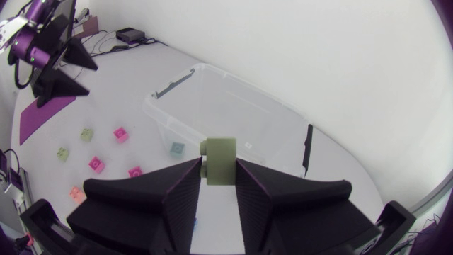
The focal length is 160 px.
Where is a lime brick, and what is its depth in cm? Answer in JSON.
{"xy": [217, 157], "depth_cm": 10.3}
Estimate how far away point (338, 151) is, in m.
0.490
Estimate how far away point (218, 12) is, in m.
0.554
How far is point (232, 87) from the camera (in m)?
0.354
